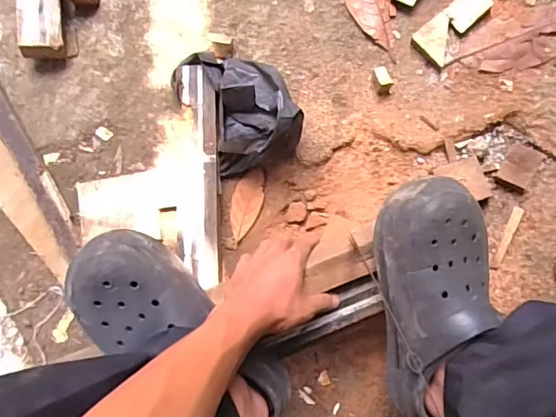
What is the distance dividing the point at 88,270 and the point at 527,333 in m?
0.40

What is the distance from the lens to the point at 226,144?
0.66 metres

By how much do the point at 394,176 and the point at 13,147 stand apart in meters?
0.55

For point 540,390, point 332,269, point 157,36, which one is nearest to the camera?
point 540,390

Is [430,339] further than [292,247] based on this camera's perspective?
No

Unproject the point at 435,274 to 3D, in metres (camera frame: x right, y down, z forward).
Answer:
(0.151, 0.063, 0.473)

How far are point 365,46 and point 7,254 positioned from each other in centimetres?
60.6

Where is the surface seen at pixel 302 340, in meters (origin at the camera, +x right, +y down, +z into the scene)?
(0.028, 0.152, 0.570)

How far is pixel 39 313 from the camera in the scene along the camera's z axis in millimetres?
730

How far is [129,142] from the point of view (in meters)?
0.74

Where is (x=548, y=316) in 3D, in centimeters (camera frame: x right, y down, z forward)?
(25.9, 10.3, 46.6)

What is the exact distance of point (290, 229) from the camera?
0.71m

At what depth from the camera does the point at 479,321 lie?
1.525 ft

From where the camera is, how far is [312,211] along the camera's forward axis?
708 mm

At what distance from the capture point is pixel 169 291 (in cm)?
47.1

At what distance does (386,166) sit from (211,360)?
0.43 meters

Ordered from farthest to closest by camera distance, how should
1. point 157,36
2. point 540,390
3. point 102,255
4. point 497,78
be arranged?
point 157,36 → point 497,78 → point 102,255 → point 540,390

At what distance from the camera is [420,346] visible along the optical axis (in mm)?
482

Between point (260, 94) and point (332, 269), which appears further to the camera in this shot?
point (260, 94)

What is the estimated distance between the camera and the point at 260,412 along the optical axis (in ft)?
1.67

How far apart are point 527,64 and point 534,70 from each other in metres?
0.01

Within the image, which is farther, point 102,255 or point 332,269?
point 332,269

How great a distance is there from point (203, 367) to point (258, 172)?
0.39 metres
